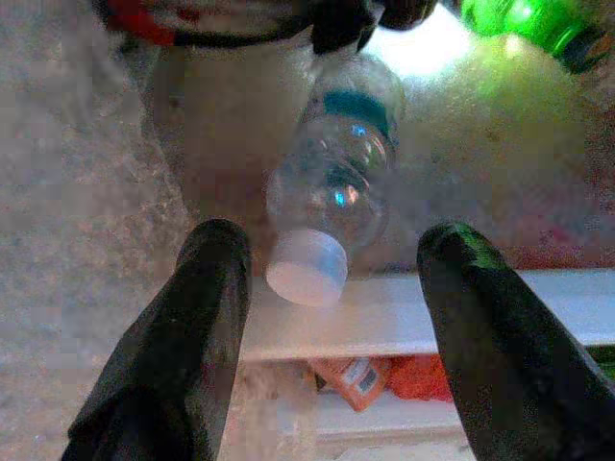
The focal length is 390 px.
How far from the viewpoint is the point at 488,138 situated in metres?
0.299

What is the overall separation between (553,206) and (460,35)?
0.535ft

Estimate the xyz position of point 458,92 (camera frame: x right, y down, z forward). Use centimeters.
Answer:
(11.7, -10.8, 30.7)

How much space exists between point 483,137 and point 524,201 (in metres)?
0.057

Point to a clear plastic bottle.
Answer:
(331, 191)

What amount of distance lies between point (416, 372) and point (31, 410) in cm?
30.5

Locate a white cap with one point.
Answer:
[305, 269]

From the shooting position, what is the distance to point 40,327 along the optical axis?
0.094m

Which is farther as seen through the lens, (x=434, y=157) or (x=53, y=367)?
(x=434, y=157)

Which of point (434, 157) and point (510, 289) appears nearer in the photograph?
point (510, 289)

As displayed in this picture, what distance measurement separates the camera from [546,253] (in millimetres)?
286

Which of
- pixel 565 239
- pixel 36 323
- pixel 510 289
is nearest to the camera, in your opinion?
pixel 510 289

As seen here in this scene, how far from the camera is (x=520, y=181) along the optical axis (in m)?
0.295

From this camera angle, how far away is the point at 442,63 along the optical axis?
1.039 ft

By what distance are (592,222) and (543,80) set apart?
4.68 inches

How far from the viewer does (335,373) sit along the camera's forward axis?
0.345m

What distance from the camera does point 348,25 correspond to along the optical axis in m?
0.275

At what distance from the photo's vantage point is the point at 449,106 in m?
0.304

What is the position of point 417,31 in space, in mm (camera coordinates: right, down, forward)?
(90, -168, 330)
